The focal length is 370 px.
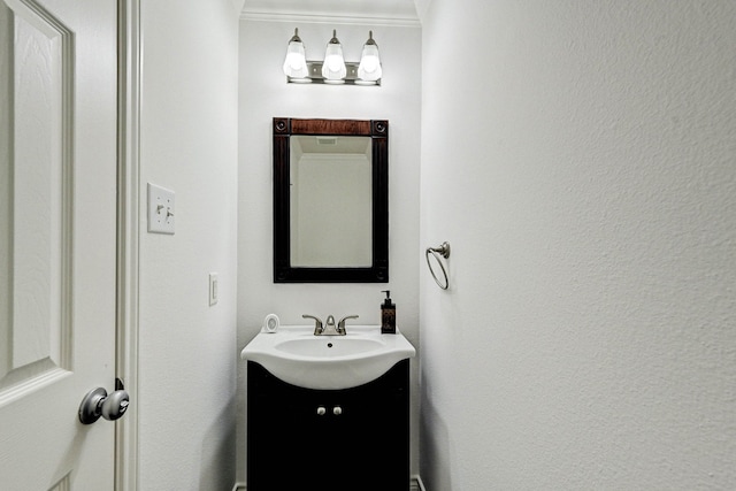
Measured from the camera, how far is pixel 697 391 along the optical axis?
392mm

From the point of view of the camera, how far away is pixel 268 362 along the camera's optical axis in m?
1.32

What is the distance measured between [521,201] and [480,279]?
0.29 meters

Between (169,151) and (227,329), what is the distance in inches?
32.9

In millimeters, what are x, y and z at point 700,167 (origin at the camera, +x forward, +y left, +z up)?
(387, -352, 83)

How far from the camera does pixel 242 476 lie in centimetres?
169

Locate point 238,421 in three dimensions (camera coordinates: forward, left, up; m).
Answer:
(1.69, 0.60, -0.81)

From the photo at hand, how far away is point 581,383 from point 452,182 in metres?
0.80

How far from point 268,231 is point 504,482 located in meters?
1.32

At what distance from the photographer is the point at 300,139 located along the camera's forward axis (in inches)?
67.7

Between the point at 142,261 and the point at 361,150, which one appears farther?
the point at 361,150

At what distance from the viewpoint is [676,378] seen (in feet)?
1.36

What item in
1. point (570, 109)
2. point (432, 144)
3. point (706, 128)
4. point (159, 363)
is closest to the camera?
point (706, 128)

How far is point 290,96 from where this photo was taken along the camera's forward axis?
1.72 meters

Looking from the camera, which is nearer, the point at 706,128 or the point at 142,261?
the point at 706,128

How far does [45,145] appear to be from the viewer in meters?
0.56

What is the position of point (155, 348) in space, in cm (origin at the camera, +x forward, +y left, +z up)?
(90, 52, -25)

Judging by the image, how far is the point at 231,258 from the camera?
161cm

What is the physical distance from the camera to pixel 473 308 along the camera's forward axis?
104cm

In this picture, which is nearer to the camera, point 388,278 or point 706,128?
point 706,128

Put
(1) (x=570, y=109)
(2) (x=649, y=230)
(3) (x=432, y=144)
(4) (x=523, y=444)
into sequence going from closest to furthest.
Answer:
(2) (x=649, y=230) → (1) (x=570, y=109) → (4) (x=523, y=444) → (3) (x=432, y=144)

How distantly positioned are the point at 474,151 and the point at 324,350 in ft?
3.35

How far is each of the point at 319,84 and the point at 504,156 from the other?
117 cm
